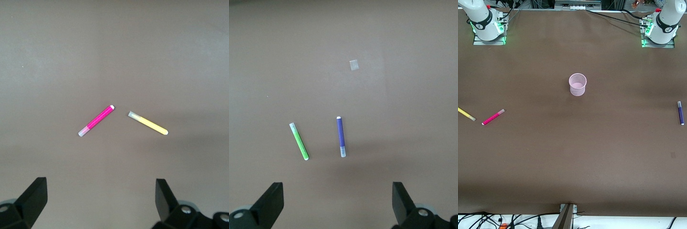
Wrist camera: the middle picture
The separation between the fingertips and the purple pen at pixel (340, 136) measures forty-four centimetres.
